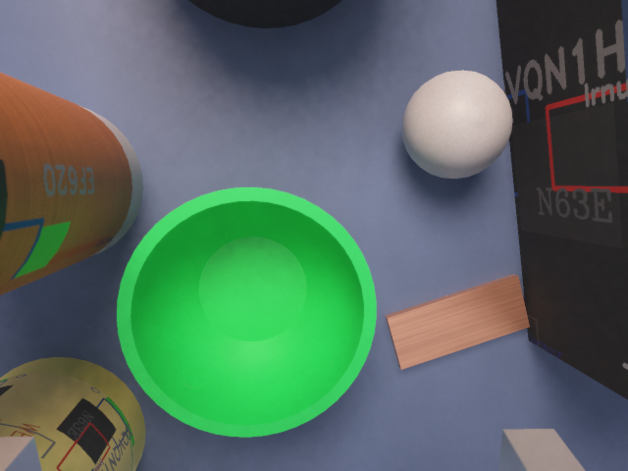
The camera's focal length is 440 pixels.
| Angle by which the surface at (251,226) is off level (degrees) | 46 |
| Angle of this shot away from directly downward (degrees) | 9 |
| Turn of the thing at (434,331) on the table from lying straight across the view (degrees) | 16 |
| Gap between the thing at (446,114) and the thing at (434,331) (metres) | 0.05 |
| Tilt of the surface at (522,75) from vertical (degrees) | 0 |
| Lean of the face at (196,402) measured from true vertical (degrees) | 4 |
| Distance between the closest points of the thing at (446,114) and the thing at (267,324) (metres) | 0.04 |
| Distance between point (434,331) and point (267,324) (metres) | 0.07 |
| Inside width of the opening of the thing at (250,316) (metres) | 0.08 |
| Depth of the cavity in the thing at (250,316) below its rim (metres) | 0.04 |
